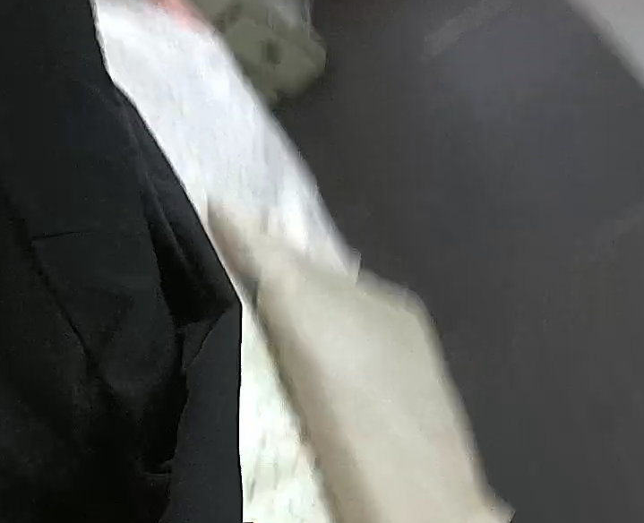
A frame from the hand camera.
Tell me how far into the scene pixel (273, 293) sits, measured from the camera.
0.48 metres
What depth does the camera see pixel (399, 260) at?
1.56 metres
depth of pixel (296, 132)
1.75 metres
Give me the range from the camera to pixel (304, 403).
0.45 metres
